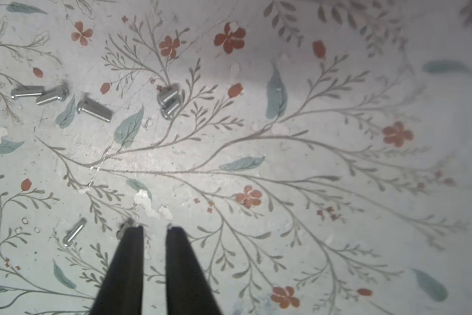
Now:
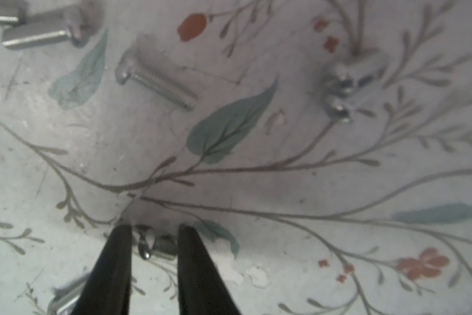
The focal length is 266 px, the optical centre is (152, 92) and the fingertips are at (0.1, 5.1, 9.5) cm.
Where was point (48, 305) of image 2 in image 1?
[64, 243]
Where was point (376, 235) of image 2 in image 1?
[216, 180]
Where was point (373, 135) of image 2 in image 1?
[192, 125]
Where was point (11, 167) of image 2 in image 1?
[42, 159]
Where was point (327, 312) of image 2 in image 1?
[211, 235]
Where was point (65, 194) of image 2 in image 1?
[66, 171]
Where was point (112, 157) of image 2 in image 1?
[83, 149]
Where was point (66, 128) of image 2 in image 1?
[63, 137]
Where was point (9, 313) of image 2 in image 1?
[45, 250]
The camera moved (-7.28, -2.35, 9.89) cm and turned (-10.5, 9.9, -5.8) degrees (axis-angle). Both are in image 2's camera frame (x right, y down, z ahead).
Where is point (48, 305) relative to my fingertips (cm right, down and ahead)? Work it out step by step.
Same point in image 1: (64, 243)
Lens distortion: small
With the camera's turn undone = (64, 243) rotated by (10.5, -9.9, 5.8) degrees = (6, 181)
Parallax in y = 181 - 305 = -124 px
Pixels from centre = 181 - 92 = 89 px
Depth = (focal length * move down - pixels from centre * move ahead) / parallax = (266 * (-2.35) - 89 * 9.89) / (-124) = (-625.1 - 880.21) / (-124) = -1505.31 / (-124) = 12.1 cm
Right of the camera ~ -4.8 cm
Down from the camera ~ 9.1 cm
Offset = (right, down, depth) - fingertips = (-4.8, 9.1, 12.1) - (0.1, 5.1, 9.5) = (-4.9, 4.0, 2.6) cm
Between the fingers? no
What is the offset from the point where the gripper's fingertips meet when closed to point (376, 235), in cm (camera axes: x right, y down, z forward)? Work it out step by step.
Same point in image 1: (216, 180)
Lens distortion: small
With the camera's turn undone = (216, 180) rotated by (10.5, -9.9, 5.8) degrees = (161, 130)
Parallax in x = 161 - 376 = -215 px
Pixels from centre = 161 - 152 = 9 px
Depth = (focal length * move right - pixels from centre * move ahead) / parallax = (266 * (-7.28) - 9 * 9.89) / (-215) = (-1936.48 - 89.01) / (-215) = -2025.49 / (-215) = 9.4 cm
Right of the camera ~ 8.0 cm
Down from the camera ~ 4.8 cm
Offset = (right, down, depth) - fingertips = (8.0, 4.8, 9.4) - (0.1, 5.1, 9.5) = (7.9, -0.3, -0.1) cm
Between the fingers? no
